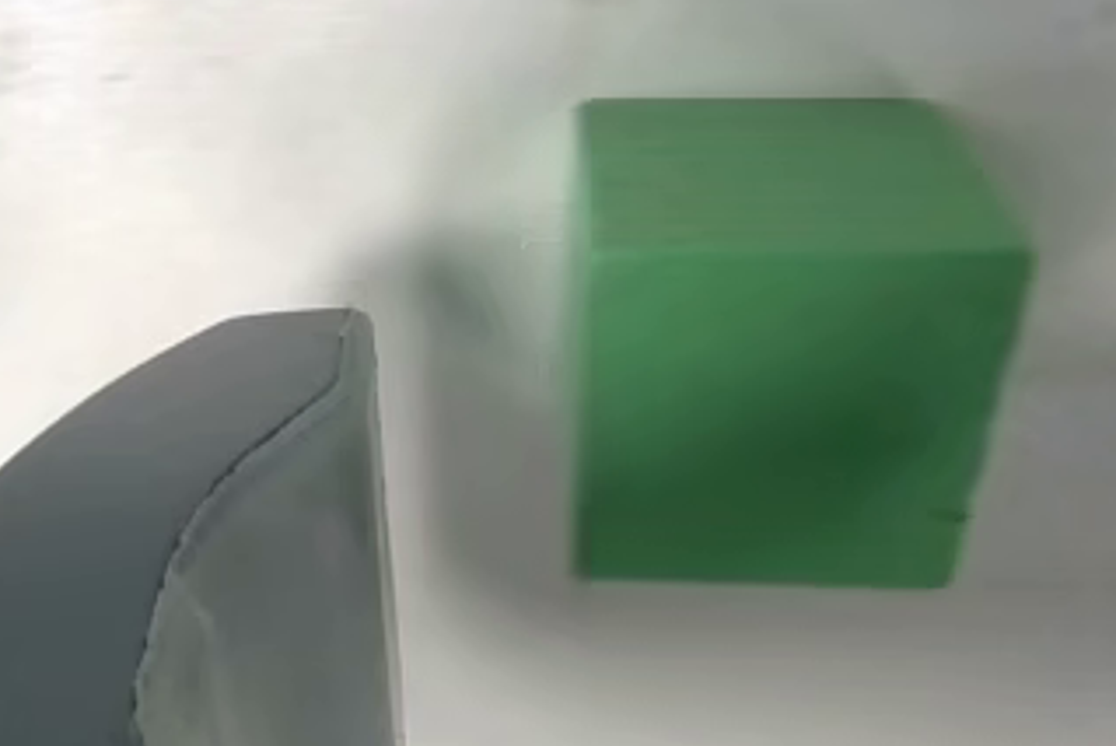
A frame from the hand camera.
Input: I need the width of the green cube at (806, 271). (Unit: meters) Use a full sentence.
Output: Measured across, the green cube at (806, 271) comes to 0.039 m.
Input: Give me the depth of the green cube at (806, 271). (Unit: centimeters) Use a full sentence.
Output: The distance from the camera to the green cube at (806, 271) is 12.3 cm.
